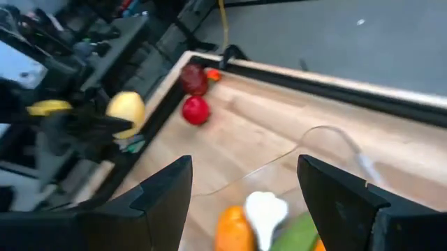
- the tomato at [196, 110]_width: 2.8 inches
- the tomato at [196, 110] camera range: 21.1 inches
